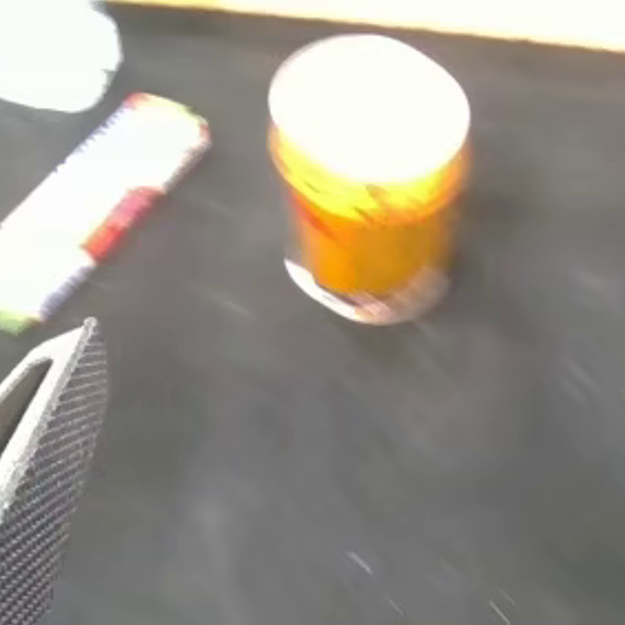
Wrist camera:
The maximum extent of the gold can at (x=371, y=180) is roughly 110 millimeters.
The true width of the gold can at (x=371, y=180) is 65 millimeters.
Along the camera's viewing axis, the gold can at (x=371, y=180) is 235 millimeters out.
